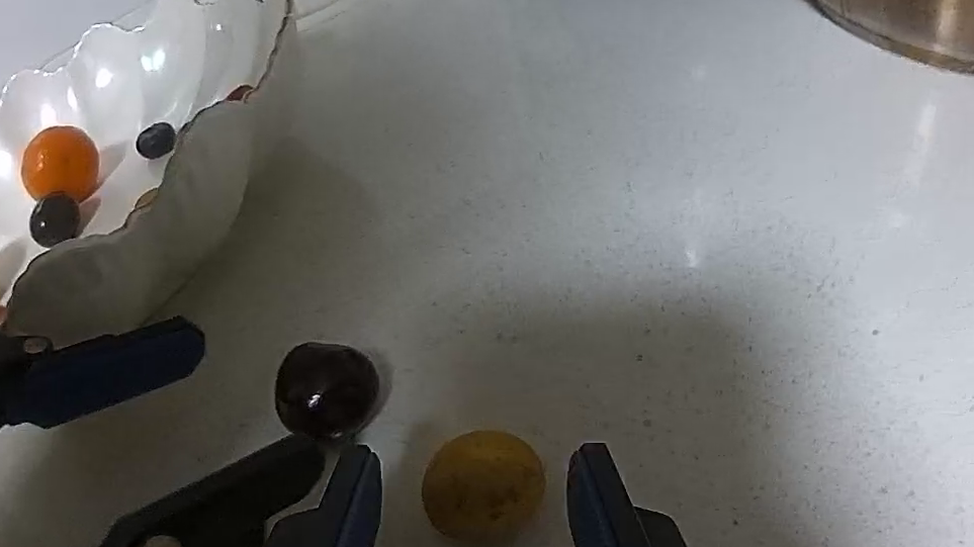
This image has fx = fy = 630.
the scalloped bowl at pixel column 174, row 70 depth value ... 0.314 metres
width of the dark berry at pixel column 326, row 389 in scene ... 0.028 metres
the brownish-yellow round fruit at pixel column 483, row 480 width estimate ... 0.027 metres
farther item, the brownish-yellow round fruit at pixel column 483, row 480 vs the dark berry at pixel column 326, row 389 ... The dark berry
